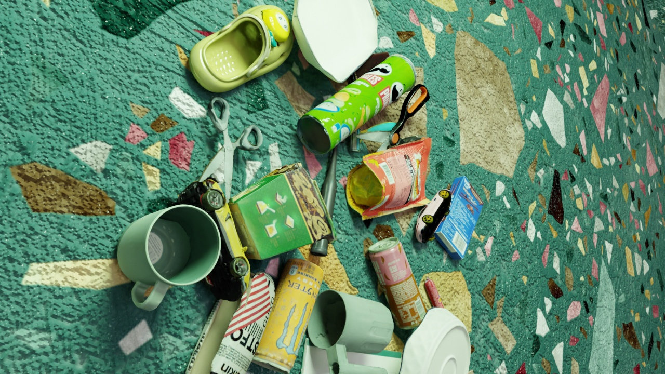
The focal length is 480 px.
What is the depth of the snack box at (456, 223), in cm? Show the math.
Endpoints: (470, 184), (447, 252)
Actual size ~ 14.8 cm
Size in pixels = sqrt((470 - 447)**2 + (252 - 184)**2) = 72 px
Distance = focal length * actual size / size in pixels = 480 * 14.8 / 72 = 98.7 cm
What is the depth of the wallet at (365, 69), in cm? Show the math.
Endpoints: (346, 81), (387, 52)
Actual size ~ 9.4 cm
Size in pixels = sqrt((387 - 346)**2 + (81 - 52)**2) = 50 px
Distance = focal length * actual size / size in pixels = 480 * 9.4 / 50 = 90.2 cm
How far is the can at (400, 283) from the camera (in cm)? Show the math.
Endpoints: (379, 240), (413, 328)
Actual size ~ 15.8 cm
Size in pixels = sqrt((413 - 379)**2 + (328 - 240)**2) = 94 px
Distance = focal length * actual size / size in pixels = 480 * 15.8 / 94 = 80.7 cm
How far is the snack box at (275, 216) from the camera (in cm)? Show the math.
Endpoints: (235, 228), (323, 198)
Actual size ~ 12.3 cm
Size in pixels = sqrt((323 - 235)**2 + (228 - 198)**2) = 93 px
Distance = focal length * actual size / size in pixels = 480 * 12.3 / 93 = 63.5 cm
